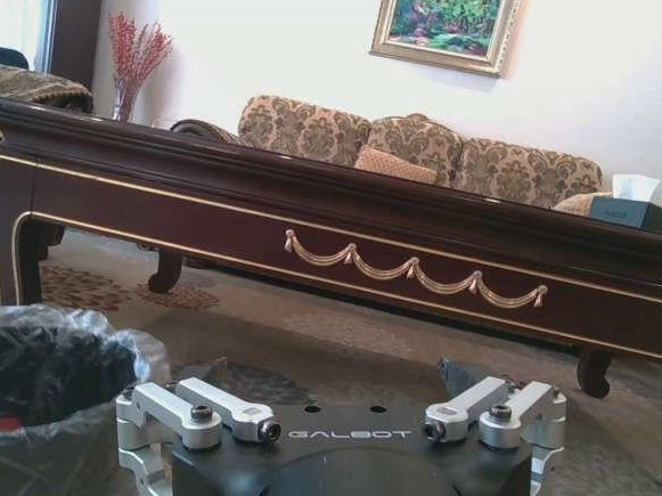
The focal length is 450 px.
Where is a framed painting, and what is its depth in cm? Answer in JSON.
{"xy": [458, 27], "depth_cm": 268.7}
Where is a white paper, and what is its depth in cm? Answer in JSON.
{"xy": [628, 186], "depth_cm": 109.1}
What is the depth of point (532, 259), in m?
0.75
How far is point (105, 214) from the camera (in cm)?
83.8
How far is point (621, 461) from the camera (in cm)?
104.1
